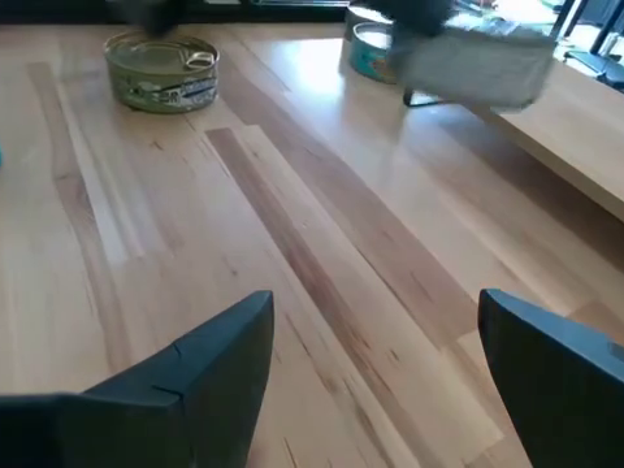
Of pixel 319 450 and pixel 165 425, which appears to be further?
pixel 319 450

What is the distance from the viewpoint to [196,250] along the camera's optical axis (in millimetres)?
241

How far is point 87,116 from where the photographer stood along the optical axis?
0.322 metres

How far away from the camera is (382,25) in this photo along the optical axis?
1.595 ft

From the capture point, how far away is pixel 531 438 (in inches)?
3.14

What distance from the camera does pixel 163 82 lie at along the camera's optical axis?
32.3cm

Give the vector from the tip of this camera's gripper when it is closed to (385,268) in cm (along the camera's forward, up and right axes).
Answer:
(14.2, -0.2, 2.6)

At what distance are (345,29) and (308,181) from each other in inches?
12.24

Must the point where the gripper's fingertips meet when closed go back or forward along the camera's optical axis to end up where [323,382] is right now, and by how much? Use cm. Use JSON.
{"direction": "forward", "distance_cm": 8.5}

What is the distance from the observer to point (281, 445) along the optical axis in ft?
0.560

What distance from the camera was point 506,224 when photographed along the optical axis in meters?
0.298

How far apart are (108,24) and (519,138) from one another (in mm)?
423

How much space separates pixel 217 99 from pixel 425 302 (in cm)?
25.1

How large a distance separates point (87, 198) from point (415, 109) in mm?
299

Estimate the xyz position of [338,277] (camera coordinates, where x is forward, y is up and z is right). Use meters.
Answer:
(0.240, -0.025, 0.016)

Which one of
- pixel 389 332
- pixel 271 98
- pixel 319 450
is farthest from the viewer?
pixel 271 98

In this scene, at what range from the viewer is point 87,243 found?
0.234 m

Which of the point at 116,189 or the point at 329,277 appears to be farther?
the point at 116,189

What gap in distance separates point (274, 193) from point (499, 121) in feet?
0.627

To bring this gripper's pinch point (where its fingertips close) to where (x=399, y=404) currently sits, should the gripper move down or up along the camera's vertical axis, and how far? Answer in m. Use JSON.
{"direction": "down", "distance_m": 0.059}

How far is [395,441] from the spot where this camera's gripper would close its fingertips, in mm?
100

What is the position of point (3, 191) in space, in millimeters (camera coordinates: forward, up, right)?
(254, 24, -177)

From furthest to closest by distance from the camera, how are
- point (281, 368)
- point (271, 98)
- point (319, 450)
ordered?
point (271, 98) → point (281, 368) → point (319, 450)

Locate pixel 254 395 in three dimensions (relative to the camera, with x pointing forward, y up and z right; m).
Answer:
(0.090, -0.034, -0.012)

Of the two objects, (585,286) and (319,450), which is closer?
(319,450)

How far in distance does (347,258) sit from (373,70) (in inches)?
10.64

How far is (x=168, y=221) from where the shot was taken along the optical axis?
0.254 metres
